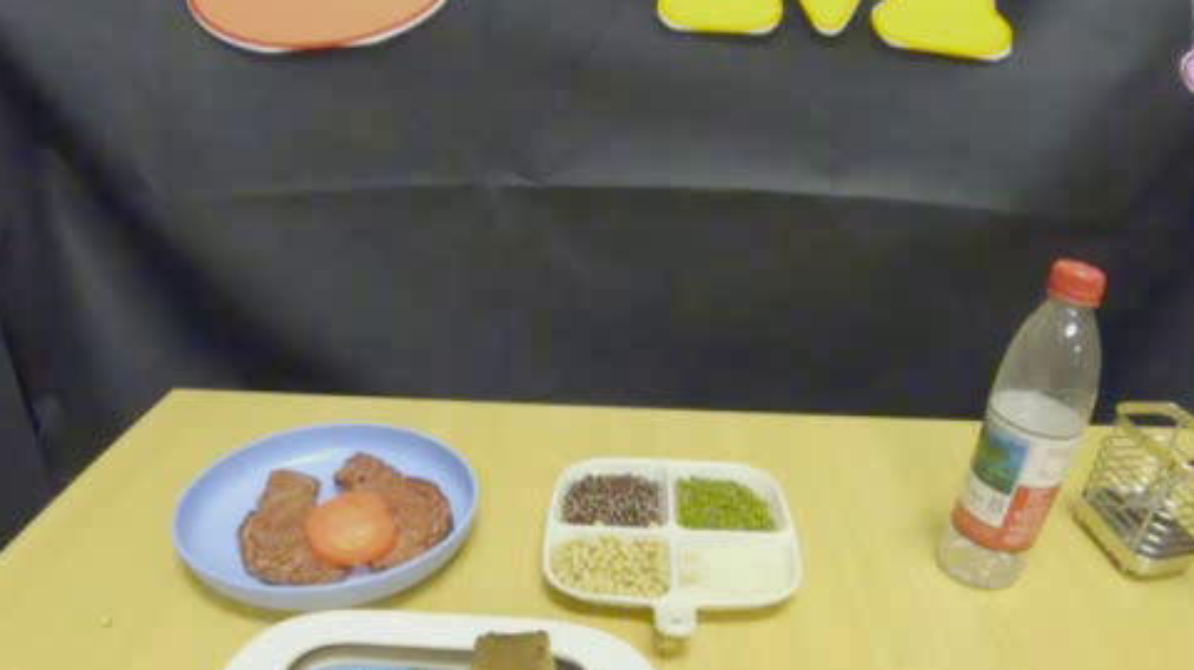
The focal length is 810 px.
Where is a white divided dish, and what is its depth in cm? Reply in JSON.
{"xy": [726, 574], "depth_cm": 46.3}
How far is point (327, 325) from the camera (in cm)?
76.7
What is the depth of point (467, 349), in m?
0.780
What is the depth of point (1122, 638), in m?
0.394
